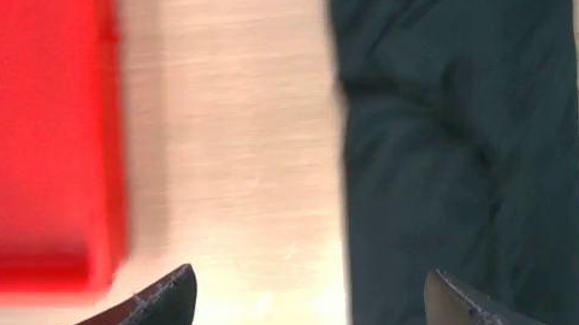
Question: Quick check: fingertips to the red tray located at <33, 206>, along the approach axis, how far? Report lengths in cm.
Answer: Looks like 20.6 cm.

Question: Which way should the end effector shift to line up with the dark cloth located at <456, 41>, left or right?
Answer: That's right.

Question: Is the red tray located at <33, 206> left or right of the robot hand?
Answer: Looks like left.

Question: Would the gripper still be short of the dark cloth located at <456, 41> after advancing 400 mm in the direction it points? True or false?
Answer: false

